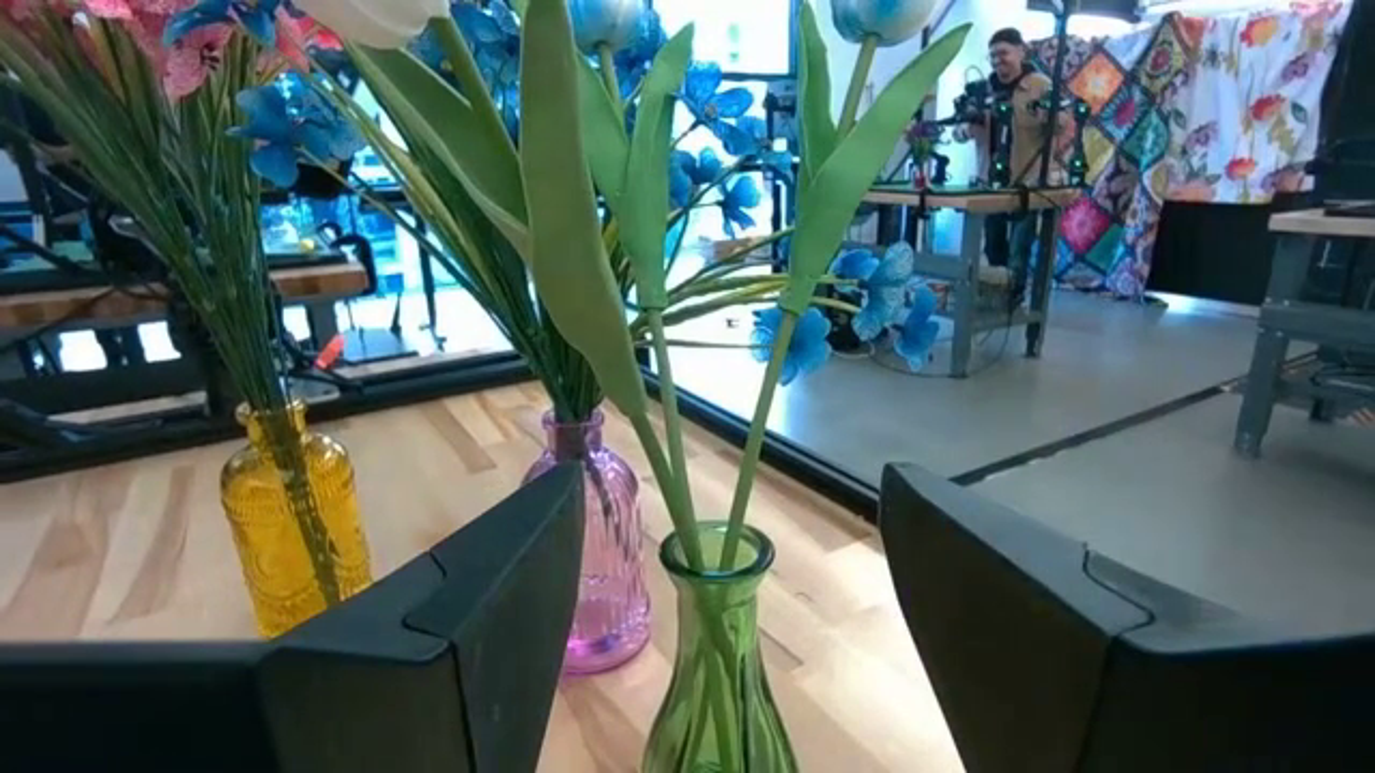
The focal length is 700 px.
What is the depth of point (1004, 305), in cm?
349.3
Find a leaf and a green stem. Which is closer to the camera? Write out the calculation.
Leaf: pixel (574, 282), depth ~ 14.8 cm
Green stem: pixel (871, 39), depth ~ 21.2 cm
Comparison: 14.8 < 21.2
Closer to the camera: leaf
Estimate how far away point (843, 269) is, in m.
0.24
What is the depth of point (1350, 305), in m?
2.19
